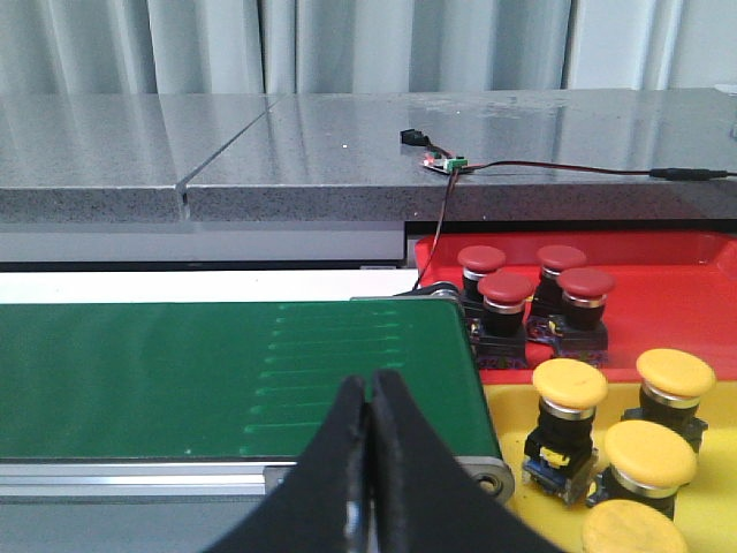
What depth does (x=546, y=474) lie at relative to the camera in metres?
0.310

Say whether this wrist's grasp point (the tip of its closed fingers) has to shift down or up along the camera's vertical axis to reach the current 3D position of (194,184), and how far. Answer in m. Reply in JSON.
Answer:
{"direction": "up", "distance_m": 0.109}

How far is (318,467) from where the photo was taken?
0.079 metres

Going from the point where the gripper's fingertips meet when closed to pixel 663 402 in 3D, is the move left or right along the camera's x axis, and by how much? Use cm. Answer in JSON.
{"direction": "right", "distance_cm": 15.6}

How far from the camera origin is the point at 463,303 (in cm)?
42.2

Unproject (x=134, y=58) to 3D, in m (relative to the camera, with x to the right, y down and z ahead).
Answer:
(-0.457, -0.406, 1.133)

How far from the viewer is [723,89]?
1094mm

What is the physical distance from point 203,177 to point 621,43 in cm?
91.2

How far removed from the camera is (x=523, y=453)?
14.03 inches

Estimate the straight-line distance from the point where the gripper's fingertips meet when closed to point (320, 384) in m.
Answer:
0.204

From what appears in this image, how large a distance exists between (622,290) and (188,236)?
436 millimetres

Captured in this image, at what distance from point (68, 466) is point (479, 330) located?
26.9cm

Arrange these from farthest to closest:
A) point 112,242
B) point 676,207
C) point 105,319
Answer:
point 112,242
point 676,207
point 105,319

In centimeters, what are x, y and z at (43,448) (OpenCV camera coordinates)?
(-15.4, 8.9, 27.5)

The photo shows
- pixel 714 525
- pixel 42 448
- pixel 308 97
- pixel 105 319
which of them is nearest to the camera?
pixel 42 448

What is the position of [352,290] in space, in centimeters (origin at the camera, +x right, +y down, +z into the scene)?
(-1.2, 2.7, 55.8)

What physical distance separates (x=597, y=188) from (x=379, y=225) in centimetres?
21.4

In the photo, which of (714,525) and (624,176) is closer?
(714,525)

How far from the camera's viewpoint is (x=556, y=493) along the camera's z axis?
1.027ft

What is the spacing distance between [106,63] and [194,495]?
113.6 cm

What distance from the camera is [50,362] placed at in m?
0.338

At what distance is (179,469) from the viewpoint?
0.867 ft

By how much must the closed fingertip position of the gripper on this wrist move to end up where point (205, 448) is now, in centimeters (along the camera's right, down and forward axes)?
(-7.9, 5.7, 15.6)

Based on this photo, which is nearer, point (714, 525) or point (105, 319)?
point (714, 525)

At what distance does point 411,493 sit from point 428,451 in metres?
0.011

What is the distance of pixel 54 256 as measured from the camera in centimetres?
61.0

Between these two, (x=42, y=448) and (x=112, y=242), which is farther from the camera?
(x=112, y=242)
